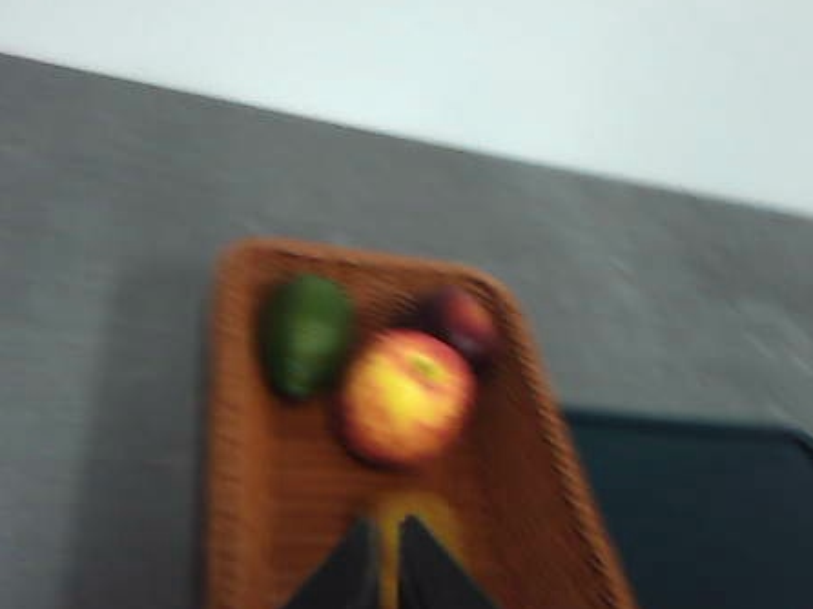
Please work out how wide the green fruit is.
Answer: 5.2 cm
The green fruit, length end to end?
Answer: 7.4 cm
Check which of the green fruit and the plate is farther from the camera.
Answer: The plate
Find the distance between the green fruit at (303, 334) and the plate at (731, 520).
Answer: 30.7 cm
